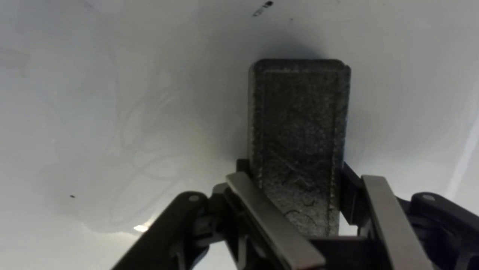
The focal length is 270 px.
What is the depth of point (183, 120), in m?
0.171
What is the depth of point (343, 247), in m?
0.090
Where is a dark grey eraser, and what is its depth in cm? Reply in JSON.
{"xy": [299, 120], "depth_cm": 13.6}
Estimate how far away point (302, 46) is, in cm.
16.3
